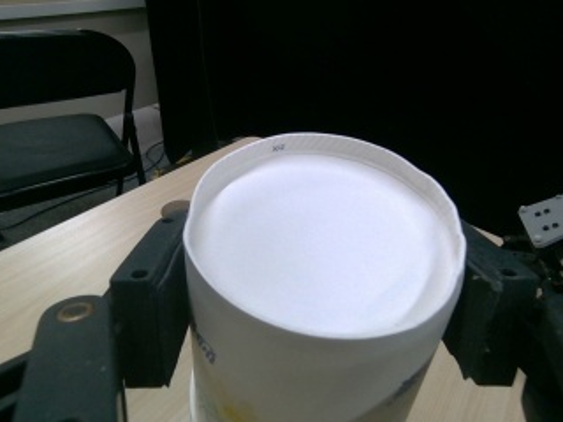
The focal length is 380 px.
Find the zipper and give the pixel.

I can't spot any zipper.

